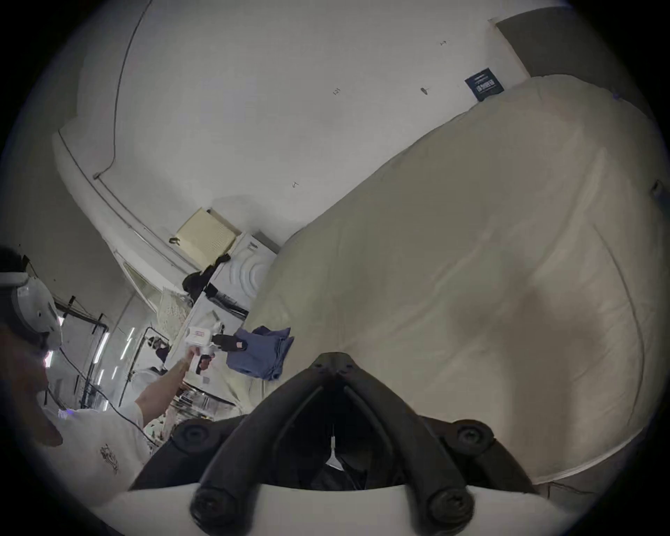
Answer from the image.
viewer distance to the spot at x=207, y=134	1.03 metres
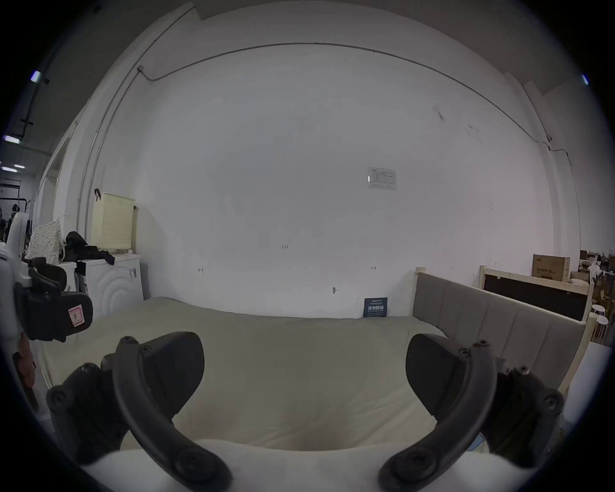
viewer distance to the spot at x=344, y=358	0.68 metres
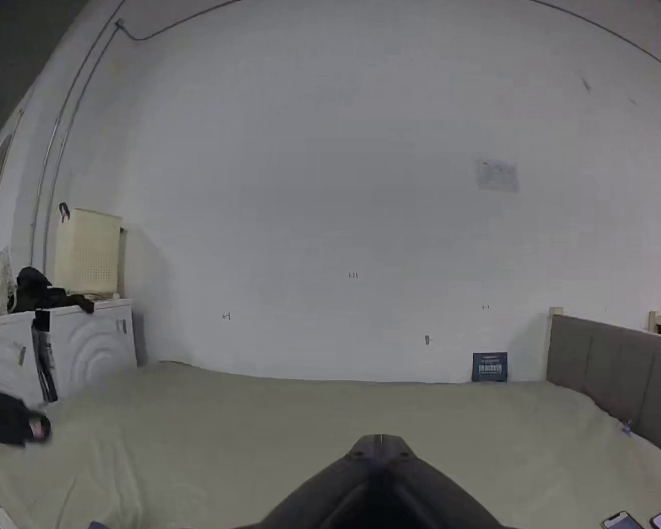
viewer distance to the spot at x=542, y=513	0.27 metres
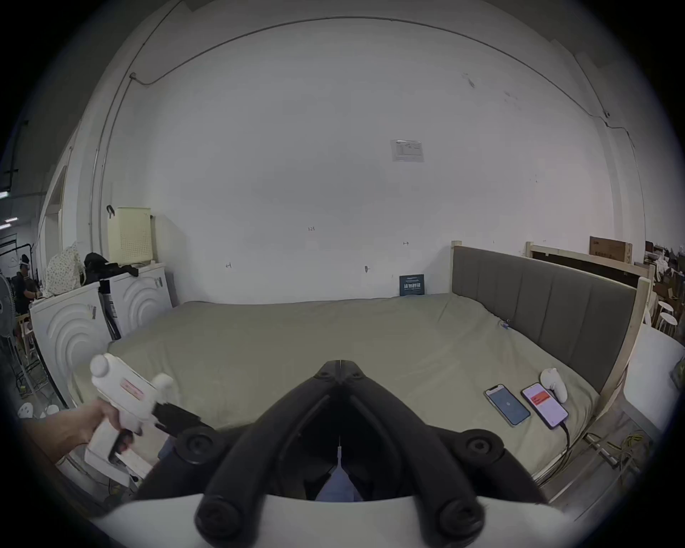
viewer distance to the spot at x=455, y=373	0.50 metres
